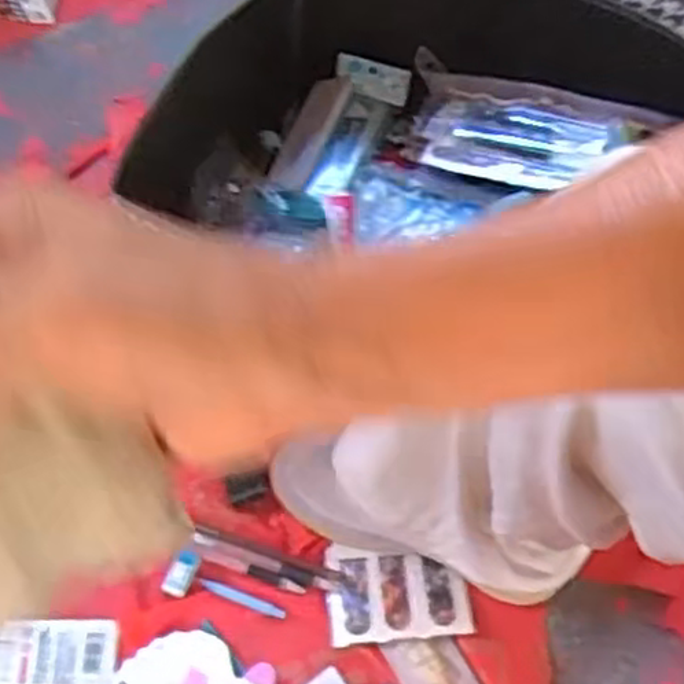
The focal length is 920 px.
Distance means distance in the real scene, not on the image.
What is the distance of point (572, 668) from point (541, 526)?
0.898ft

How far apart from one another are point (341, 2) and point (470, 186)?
0.193 m

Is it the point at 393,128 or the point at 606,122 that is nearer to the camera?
the point at 606,122

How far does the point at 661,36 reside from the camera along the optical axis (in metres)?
0.789

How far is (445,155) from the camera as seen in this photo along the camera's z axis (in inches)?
32.20

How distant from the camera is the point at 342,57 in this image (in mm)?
881

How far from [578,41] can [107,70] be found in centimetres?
48.3

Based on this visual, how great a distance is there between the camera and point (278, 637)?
27.48 inches

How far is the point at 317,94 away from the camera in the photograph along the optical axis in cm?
87.7

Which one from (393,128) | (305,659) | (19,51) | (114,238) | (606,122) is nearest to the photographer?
(114,238)

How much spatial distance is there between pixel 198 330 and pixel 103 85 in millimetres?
835

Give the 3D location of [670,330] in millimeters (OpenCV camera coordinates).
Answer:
(91, -3, 257)

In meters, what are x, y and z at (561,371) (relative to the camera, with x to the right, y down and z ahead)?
(0.061, 0.008, 0.256)

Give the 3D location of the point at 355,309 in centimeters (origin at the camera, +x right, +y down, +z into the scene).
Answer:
(0.3, -0.8, 21.8)

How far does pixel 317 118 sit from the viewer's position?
86.8cm

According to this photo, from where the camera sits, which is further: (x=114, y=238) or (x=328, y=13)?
(x=328, y=13)

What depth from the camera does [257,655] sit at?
69.3 centimetres

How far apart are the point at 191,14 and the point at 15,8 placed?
18.6 cm

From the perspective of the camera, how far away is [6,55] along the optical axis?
975 millimetres

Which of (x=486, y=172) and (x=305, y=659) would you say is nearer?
(x=305, y=659)

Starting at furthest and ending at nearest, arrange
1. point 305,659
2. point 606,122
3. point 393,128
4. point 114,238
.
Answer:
point 393,128, point 606,122, point 305,659, point 114,238

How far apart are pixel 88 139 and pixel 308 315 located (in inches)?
30.34

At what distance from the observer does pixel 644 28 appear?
0.789 m
